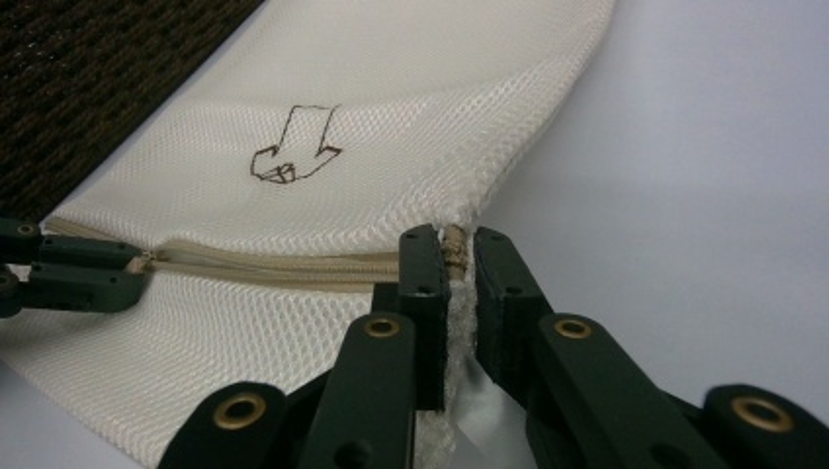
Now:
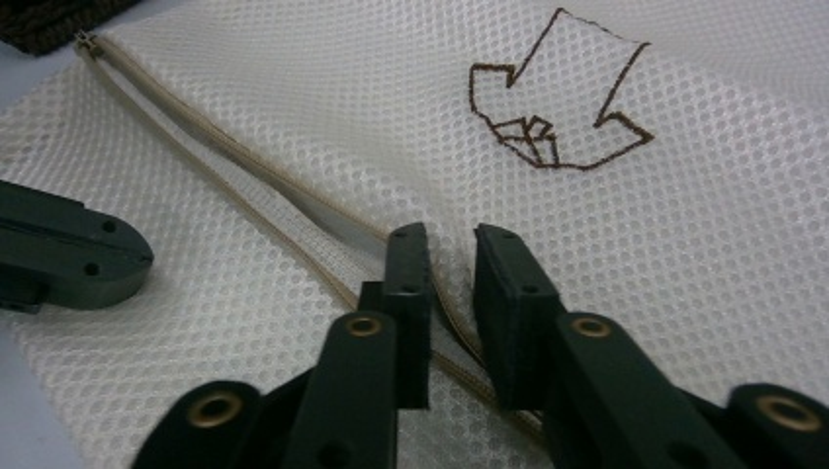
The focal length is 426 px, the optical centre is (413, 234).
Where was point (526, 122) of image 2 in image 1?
[280, 167]
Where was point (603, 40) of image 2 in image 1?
[316, 113]
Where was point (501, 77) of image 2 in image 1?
[269, 153]
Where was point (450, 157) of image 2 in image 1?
[236, 200]
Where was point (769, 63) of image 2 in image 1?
[410, 88]
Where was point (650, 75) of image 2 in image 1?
[339, 120]
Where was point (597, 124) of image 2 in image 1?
[316, 155]
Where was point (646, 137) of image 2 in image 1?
[338, 151]
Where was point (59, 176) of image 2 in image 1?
hidden
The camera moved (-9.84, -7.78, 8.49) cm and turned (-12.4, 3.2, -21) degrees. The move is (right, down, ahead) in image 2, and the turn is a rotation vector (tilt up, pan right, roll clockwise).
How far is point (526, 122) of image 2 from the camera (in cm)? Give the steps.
In image 1: (280, 167)
Lens distortion: small
Corrected for the turn = (280, 167) rotated by (12.4, -3.2, 21) degrees = (297, 14)
Shift in x = 297 - 526 = -229 px
Pixels from centre = 297 - 413 = -116 px
Depth = (focal length × move right - pixels from centre × move ahead) / shift = (426 × (-9.84) - (-116) × 8.49) / (-229) = (-4191.84 - (-984.84)) / (-229) = -3207 / (-229) = 14.0 cm
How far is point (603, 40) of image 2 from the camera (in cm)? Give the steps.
In image 1: (316, 113)
Lens distortion: small
Corrected for the turn = (316, 113) rotated by (12.4, -3.2, 21) degrees = (354, -31)
Shift in x = 354 - 603 = -249 px
Pixels from centre = 354 - 413 = -59 px
Depth = (focal length × move right - pixels from centre × move ahead) / shift = (426 × (-9.84) - (-59) × 8.49) / (-249) = (-4191.84 - (-500.91)) / (-249) = -3690.93 / (-249) = 14.8 cm
